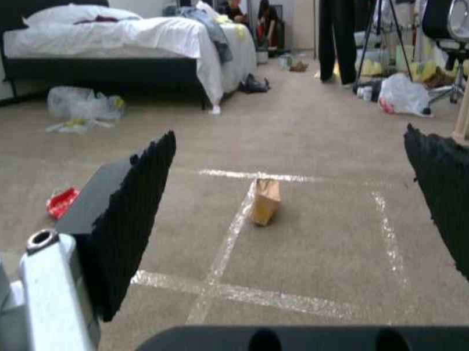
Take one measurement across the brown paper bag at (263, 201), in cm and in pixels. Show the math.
Real span: about 8.8 cm
Edge pixels: (254, 199), (279, 205)
Apparent span = sqrt((279 - 254)^2 + (205 - 199)^2) = 26 px
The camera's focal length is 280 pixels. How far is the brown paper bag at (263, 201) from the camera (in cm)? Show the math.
Depth = focal length * real span / apparent span = 280 * 8.8 / 26 = 94.8 cm
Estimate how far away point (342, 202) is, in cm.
110.5
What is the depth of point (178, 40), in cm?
229.0
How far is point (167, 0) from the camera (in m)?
5.075
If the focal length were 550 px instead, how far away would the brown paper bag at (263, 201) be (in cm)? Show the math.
Depth = focal length * real span / apparent span = 550 * 8.8 / 26 = 186.2 cm
